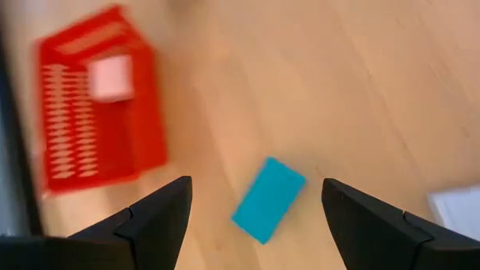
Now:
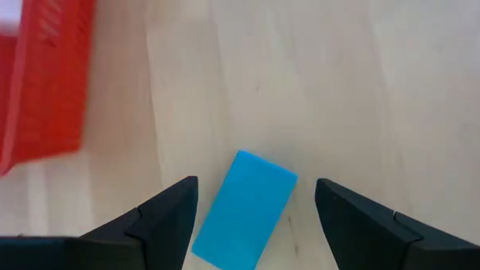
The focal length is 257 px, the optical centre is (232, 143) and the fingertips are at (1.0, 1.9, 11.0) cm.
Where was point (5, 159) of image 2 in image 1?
[135, 171]
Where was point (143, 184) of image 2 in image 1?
[214, 179]
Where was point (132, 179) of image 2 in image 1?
[206, 176]
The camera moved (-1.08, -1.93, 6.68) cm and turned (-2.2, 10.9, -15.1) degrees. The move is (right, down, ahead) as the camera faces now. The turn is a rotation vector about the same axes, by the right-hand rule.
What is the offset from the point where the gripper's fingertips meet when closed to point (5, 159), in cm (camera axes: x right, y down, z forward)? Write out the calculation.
Same point in image 1: (135, 171)
Lens distortion: small
With the camera's turn undone = (135, 171) rotated by (2.2, -10.9, 15.1) degrees = (72, 128)
Disparity in x = 72 - 5 = 67 px
Pixels from centre = 72 - 232 = -160 px
Depth = (focal length * move right - pixels from centre * move ahead) / disparity = (257 * (-1.08) - (-160) * 6.68) / 67 = (-277.56 - (-1068.8)) / 67 = 791.24 / 67 = 11.8 cm
Right of the camera ~ -10.6 cm
Down from the camera ~ 0.7 cm
Offset = (right, down, depth) - fingertips = (-10.6, 0.7, 11.8) - (1.0, 1.9, 11.0) = (-11.6, -1.2, 0.8) cm
Would the fingertips close on that exact spot? no
